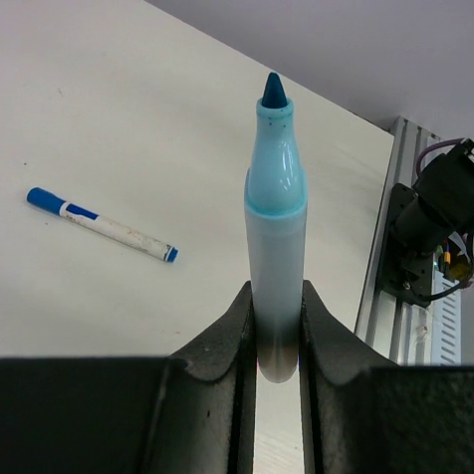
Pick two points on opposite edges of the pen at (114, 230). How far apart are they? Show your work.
Real size ≈ 14.5 cm
Edge pixels: (29, 193), (175, 257)
Size in pixels = √((175 − 29)² + (257 − 193)²) = 159 px
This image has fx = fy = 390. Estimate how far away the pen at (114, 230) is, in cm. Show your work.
Depth = focal length × real size / size in pixels = 390 × 14.5 / 159 = 35.6 cm
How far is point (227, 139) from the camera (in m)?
0.51
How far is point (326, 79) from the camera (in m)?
0.71
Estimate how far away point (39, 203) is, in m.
0.36
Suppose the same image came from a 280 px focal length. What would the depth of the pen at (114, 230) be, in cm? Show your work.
Depth = focal length × real size / size in pixels = 280 × 14.5 / 159 = 25.5 cm
